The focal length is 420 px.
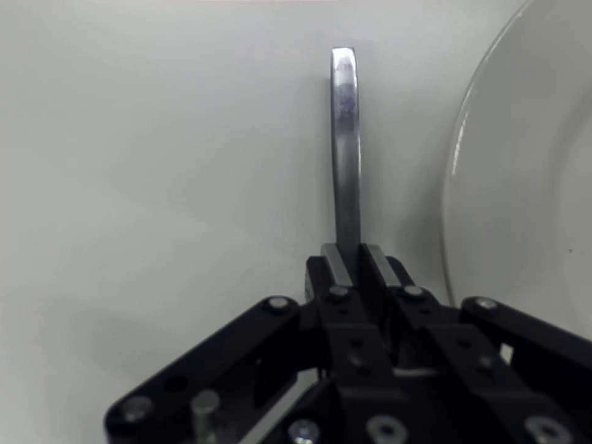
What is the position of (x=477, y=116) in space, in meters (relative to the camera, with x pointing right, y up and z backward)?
(0.068, 0.039, -0.163)

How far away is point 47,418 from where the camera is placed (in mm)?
174

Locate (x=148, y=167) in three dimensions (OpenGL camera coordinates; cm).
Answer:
(-6.8, 2.5, -19.0)

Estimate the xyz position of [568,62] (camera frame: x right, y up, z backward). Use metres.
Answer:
(0.105, 0.062, -0.170)

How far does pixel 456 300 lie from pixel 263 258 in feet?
0.250

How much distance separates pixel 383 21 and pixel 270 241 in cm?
11.3

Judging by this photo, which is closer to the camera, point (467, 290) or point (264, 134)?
point (467, 290)

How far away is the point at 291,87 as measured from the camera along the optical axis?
193 mm

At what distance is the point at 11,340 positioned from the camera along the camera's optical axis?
181 millimetres

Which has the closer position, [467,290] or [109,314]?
[467,290]

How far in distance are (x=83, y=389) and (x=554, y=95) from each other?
0.225 m

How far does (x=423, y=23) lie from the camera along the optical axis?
0.194 metres

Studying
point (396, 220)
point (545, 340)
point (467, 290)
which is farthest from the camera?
point (396, 220)

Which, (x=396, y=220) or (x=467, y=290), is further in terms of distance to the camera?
(x=396, y=220)

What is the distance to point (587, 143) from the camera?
17.3cm

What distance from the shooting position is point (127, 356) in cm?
17.6

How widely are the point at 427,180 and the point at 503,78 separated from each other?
0.047 m

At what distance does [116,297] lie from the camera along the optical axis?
0.593ft

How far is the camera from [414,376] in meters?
0.093

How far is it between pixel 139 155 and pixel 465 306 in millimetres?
149

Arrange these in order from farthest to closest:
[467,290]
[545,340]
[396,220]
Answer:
1. [396,220]
2. [467,290]
3. [545,340]

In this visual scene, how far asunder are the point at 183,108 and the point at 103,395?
13.1cm

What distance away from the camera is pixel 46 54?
0.205 meters
